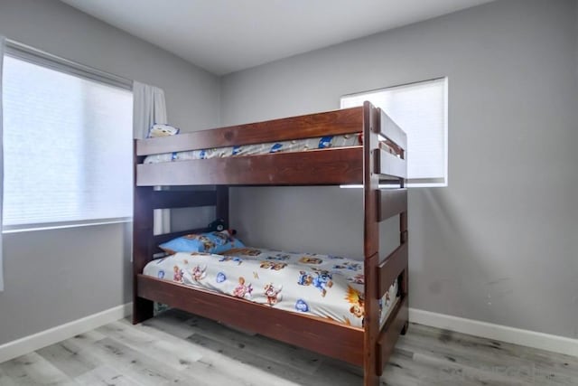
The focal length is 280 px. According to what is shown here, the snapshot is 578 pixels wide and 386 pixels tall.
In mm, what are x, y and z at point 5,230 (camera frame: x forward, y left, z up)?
(1808, 1839, -241)

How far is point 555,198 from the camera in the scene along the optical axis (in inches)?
73.1

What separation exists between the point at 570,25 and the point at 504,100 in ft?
1.81

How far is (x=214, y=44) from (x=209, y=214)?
1726 mm

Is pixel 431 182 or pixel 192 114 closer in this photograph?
pixel 431 182

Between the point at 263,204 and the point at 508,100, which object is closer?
the point at 508,100

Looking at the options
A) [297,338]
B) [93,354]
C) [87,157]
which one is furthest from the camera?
[87,157]

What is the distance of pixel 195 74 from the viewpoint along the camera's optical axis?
10.1 ft

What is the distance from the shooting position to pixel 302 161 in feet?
4.98

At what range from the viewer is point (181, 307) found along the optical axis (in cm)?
204

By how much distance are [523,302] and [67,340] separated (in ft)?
10.8

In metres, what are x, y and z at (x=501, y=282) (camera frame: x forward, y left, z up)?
(2.01, -1.53, -0.64)

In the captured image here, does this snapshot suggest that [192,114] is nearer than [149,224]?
No

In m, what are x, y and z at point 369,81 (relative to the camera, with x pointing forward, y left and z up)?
(2.46, -0.72, 0.98)

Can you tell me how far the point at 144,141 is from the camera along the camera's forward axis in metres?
2.29

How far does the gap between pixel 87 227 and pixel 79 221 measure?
0.07 m

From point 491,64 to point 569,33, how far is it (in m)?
0.43

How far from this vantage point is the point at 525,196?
1936 mm

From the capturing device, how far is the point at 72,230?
2.09 metres

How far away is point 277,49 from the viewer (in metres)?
2.71

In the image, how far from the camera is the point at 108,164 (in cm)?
233

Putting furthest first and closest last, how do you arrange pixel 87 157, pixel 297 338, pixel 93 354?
pixel 87 157 > pixel 93 354 > pixel 297 338

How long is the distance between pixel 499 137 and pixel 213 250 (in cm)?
243
